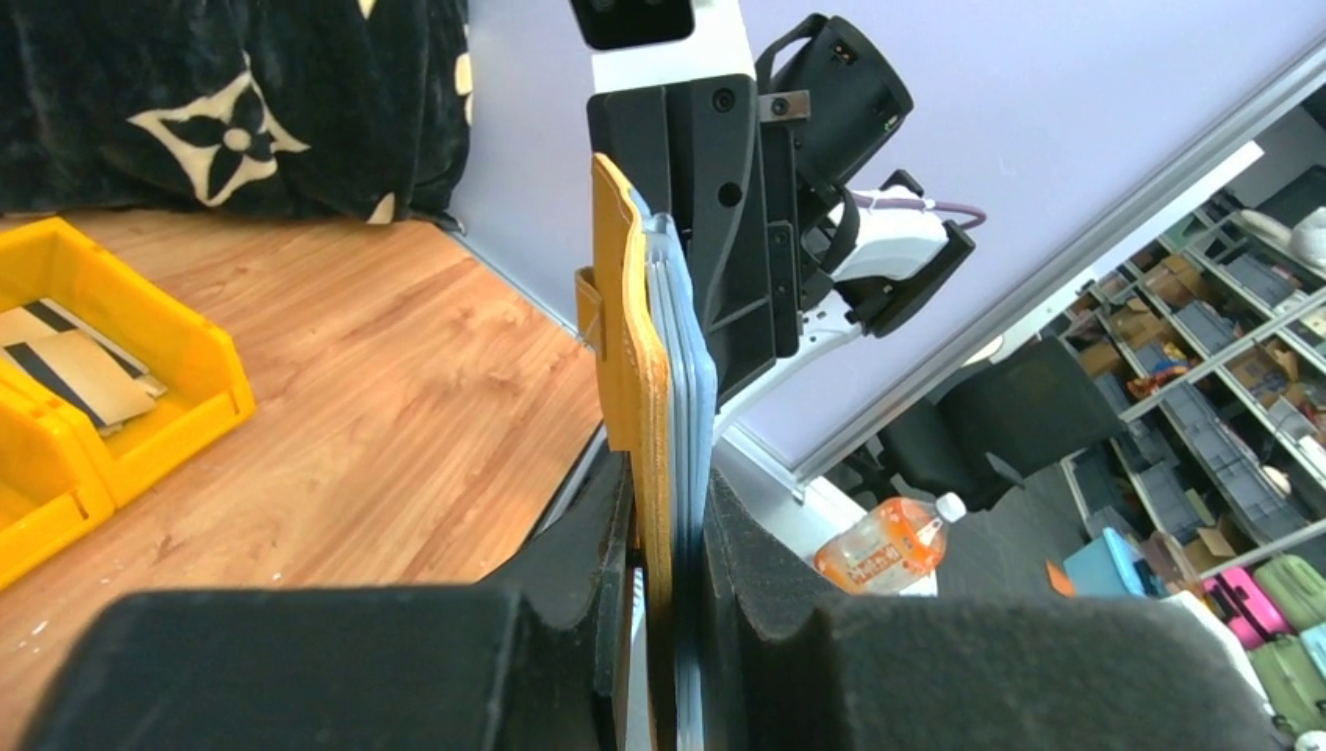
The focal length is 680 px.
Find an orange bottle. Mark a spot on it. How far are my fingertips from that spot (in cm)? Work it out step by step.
Where the fingertips would meet: pixel (671, 466), depth ≈ 14.9 cm
Orange bottle: pixel (885, 554), depth ≈ 81.3 cm
Forward = object depth - fingertip depth = 81.3 - 14.9 = 66.4 cm
Right of the fingertips ≈ 25.5 cm
Down from the fingertips ≈ 18.9 cm
Straight-line distance = √(forward² + right² + down²) = √(66.4² + 25.5² + 18.9²) = 73.6 cm
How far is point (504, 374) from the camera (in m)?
0.77
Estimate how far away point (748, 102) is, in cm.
21.8
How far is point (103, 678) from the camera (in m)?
0.03
